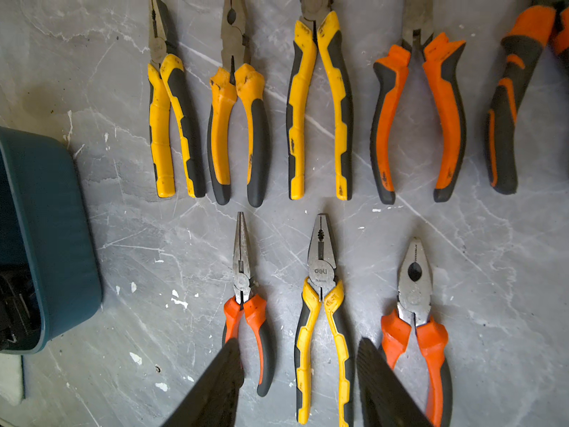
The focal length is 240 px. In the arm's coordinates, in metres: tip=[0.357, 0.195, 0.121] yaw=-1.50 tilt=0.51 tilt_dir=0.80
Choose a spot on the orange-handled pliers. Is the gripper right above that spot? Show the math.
Orange-handled pliers: at (415, 285)
Spot straight below the gripper: (342, 267)
Gap right in the image ≈ 0.053 m
Gap up in the image ≈ -0.001 m
Image right, in the arm's axes = (cos(yaw), sin(yaw)) = (cos(-1.50), sin(-1.50)) = (0.071, -0.997)
Image up, in the arm's axes = (-sin(yaw), cos(yaw)) = (0.997, 0.071)
Move = gap right × image right + gap up × image up = 0.053 × (0.071, -0.997) + (-0.001) × (0.997, 0.071) = (0.003, -0.053) m
Target = tip + move = (0.357, 0.195) + (0.003, -0.053) = (0.360, 0.142) m
Length of the move = √(0.003² + (-0.053)²) = 0.053 m
Lined up (within 0.02 m)? 0.053 ≥ 0.02, so no
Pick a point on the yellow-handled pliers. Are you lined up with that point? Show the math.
Yellow-handled pliers: at (169, 88)
Spot straight below the gripper: (342, 267)
Gap right in the image ≈ -0.157 m
Gap up in the image ≈ 0.147 m
Image right, in the arm's axes = (cos(yaw), sin(yaw)) = (cos(-1.50), sin(-1.50)) = (0.071, -0.997)
Image up, in the arm's axes = (-sin(yaw), cos(yaw)) = (0.997, 0.071)
Move = gap right × image right + gap up × image up = -0.157 × (0.071, -0.997) + 0.147 × (0.997, 0.071) = (0.135, 0.167) m
Target = tip + move = (0.357, 0.195) + (0.135, 0.167) = (0.492, 0.362) m
Length of the move = √(0.135² + 0.167²) = 0.215 m
Lined up (within 0.02 m)? 0.215 ≥ 0.02, so no
